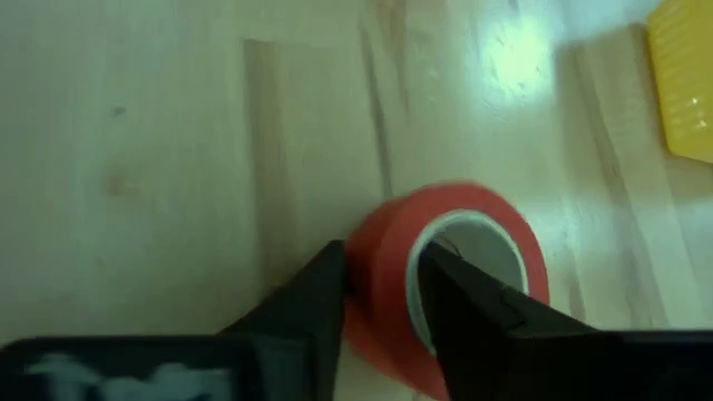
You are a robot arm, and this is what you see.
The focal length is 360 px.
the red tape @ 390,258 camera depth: 9.4 cm
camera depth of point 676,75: 19.5 cm
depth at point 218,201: 10.1 cm
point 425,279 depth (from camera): 9.6 cm
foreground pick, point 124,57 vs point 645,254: Point 124,57
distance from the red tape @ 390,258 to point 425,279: 1.1 cm
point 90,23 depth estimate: 9.6 cm
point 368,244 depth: 9.9 cm
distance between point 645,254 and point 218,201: 19.6 cm
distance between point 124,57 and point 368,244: 8.4 cm
